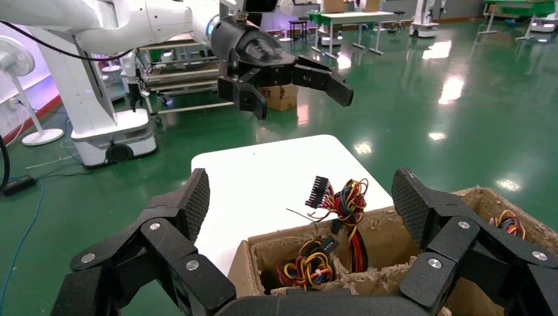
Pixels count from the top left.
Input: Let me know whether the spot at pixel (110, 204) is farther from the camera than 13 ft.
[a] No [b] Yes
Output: [a] No
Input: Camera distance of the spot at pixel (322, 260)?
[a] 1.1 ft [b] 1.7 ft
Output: [a] 1.1 ft
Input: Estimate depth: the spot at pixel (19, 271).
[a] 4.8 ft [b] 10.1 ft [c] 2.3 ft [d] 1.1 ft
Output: [a] 4.8 ft
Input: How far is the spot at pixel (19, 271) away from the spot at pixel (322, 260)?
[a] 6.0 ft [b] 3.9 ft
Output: [a] 6.0 ft
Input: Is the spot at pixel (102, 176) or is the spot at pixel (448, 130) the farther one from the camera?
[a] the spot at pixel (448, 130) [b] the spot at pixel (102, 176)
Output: [a] the spot at pixel (448, 130)
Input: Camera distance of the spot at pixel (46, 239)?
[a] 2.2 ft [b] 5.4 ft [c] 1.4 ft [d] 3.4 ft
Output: [b] 5.4 ft
